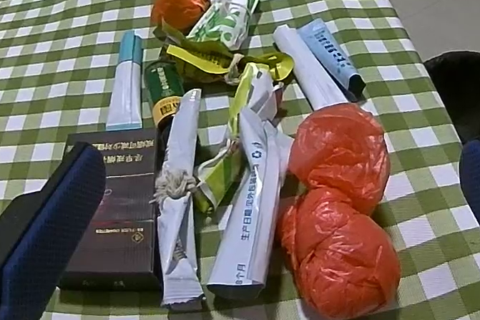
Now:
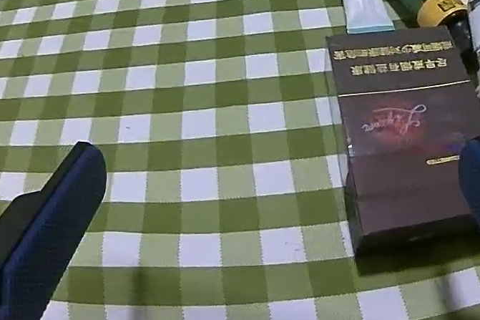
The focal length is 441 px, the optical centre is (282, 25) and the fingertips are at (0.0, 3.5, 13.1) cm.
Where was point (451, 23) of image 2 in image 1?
[165, 125]
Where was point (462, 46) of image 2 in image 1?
[160, 144]
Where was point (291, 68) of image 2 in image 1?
[60, 154]
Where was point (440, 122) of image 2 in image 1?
[119, 203]
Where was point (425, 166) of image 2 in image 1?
[95, 234]
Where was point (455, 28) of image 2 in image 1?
[165, 129]
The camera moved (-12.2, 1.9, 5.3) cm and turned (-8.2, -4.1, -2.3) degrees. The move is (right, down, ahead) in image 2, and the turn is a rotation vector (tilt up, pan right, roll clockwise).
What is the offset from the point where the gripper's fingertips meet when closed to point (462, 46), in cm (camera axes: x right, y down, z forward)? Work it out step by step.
In image 1: (160, 144)
Lens distortion: large, but it has little effect on this depth
Corrected for the turn = (160, 144) rotated by (8.2, 4.1, 2.3) degrees = (193, 73)
Shift in x = 193 − 462 = -269 px
Pixels from centre = 193 − 282 = -89 px
Depth = (focal length × move right − pixels from centre × move ahead) ÷ shift = (441 × (-12.2) − (-89) × 5.3) ÷ (-269) = (-5380.2 − (-471.7)) ÷ (-269) = -4908.5 ÷ (-269) = 18.2 cm
Right of the camera ≈ 8.0 cm
Down from the camera ≈ 0.9 cm
From the fingertips = (right, down, depth) − fingertips = (8.0, 0.9, 18.2) − (0.0, 3.5, 13.1) = (8.0, -2.6, 5.1) cm
Would the fingertips close on that exact spot? no
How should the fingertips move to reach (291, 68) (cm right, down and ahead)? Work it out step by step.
In image 1: (60, 154)
Lens distortion: too large to triangulate
Estimated depth ≈ 19.5 cm
Right of the camera = (x − centre x) × depth ÷ focal length = (291 − 282) × 19.5 ÷ 441 = 0.4 cm
Down from the camera = (y − centre y) × depth ÷ focal length = (68 − 25) × 19.5 ÷ 441 = 1.9 cm
From the fingertips = (right, down, depth) − fingertips = (0.4, 1.9, 19.5) − (0.0, 3.5, 13.1) = (0.4, -1.6, 6.4) cm
Would the fingertips close on that exact spot? no
